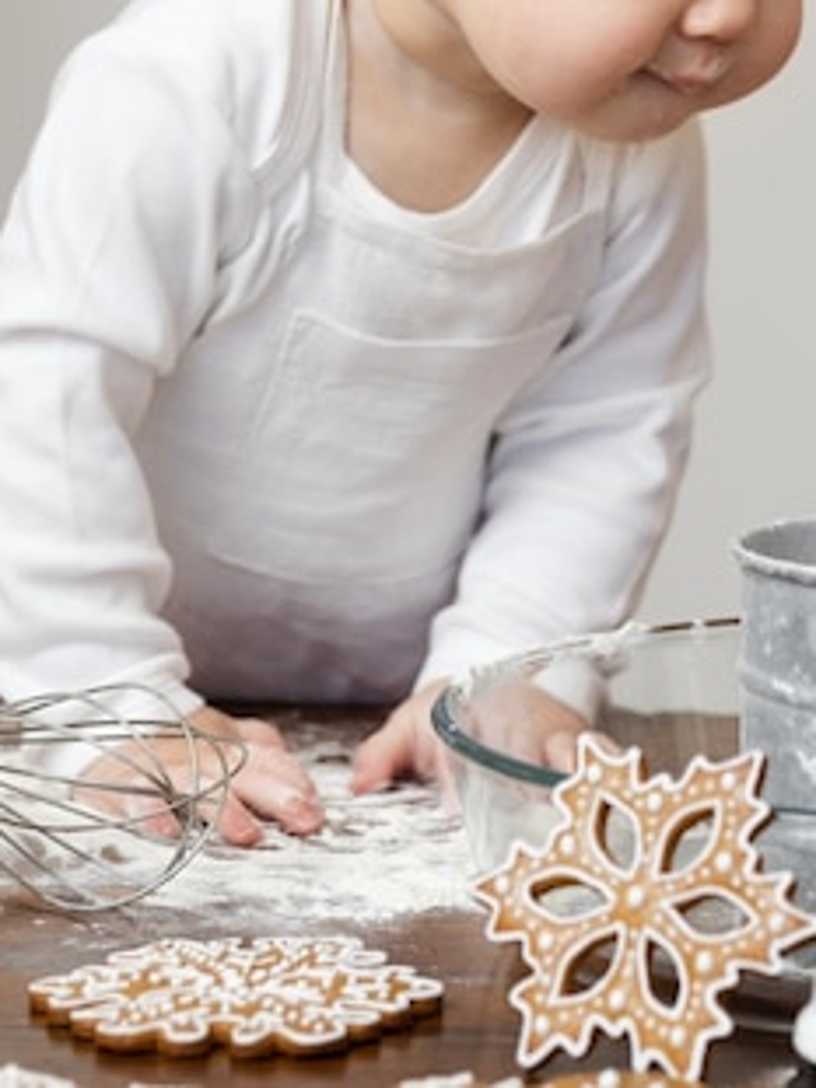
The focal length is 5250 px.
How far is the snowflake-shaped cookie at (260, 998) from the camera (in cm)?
148.2
